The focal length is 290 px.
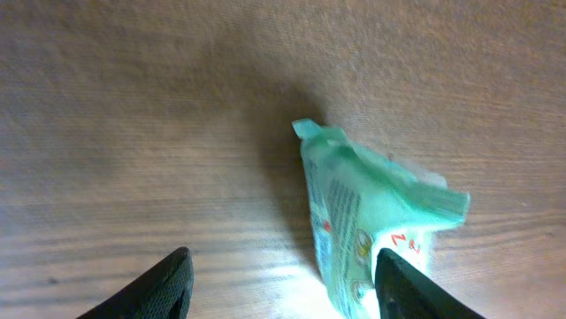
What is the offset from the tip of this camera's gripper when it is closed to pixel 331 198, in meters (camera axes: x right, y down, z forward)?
(0.021, -0.018, 0.026)

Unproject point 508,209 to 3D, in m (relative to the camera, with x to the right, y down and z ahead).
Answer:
(0.174, 0.039, 0.217)

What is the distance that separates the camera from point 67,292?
122 mm

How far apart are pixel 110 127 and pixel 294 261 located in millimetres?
112

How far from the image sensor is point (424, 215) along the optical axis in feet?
0.335

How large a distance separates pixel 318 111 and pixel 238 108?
4.0 centimetres

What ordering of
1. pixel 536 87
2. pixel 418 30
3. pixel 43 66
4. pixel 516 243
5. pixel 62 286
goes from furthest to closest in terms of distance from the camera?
pixel 516 243
pixel 536 87
pixel 418 30
pixel 62 286
pixel 43 66

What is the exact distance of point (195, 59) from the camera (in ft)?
0.380

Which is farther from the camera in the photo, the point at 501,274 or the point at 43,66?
the point at 501,274

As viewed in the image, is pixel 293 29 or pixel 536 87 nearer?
pixel 293 29

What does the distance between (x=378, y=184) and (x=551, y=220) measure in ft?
0.792

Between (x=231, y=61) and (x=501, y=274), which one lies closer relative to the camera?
(x=231, y=61)

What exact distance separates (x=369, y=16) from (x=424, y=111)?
6.3 centimetres

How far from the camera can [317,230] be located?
143 mm

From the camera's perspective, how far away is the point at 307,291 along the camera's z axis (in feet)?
0.551

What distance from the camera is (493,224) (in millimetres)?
216

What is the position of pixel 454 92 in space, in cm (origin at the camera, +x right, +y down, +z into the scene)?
(10.3, -3.9, 16.9)

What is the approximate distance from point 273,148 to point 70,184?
3.34 inches

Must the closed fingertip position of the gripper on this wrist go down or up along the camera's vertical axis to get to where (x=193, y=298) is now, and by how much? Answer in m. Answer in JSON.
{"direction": "down", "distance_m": 0.035}

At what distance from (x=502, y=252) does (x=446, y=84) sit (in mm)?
159

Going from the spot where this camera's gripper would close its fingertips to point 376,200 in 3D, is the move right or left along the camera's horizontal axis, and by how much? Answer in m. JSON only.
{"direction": "right", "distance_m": 0.035}

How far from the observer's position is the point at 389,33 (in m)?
0.144

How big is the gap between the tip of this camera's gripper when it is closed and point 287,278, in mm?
73

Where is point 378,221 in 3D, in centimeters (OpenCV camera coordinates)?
(3.6, 2.3, 10.3)

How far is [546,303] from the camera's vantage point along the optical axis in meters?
0.278

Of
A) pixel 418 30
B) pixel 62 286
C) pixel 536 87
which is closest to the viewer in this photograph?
pixel 62 286

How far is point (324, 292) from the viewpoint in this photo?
17.2 centimetres
